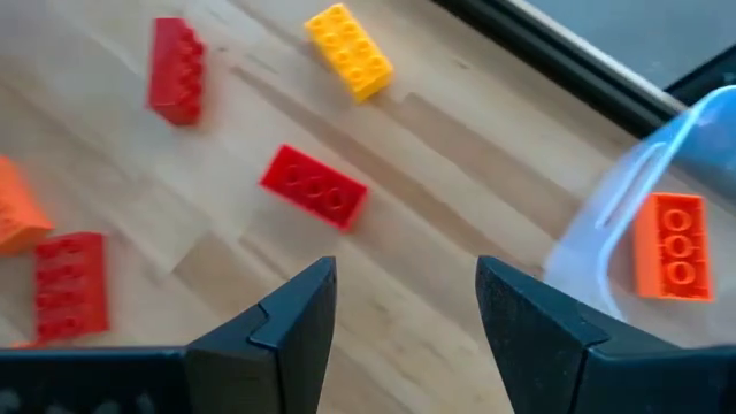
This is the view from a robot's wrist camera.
please estimate depth for the small orange block at pixel <671, 231>
a) 23.5 inches
b) 9.0 inches
c) 5.6 inches
d) 14.5 inches
Answer: b
Which direction and how far sideways to align the fingertips with the small red block at pixel <70, 254>?
a) right: 8.0 inches
b) left: 8.0 inches
Answer: b
gripper has to go left to reach the small orange block at pixel <671, 231>?
a) Yes
b) No
Answer: b
How much more must the gripper move forward for its fingers to be level with the small red block at pixel <70, 254>?
a) 6.8 inches
b) 4.4 inches
Answer: b
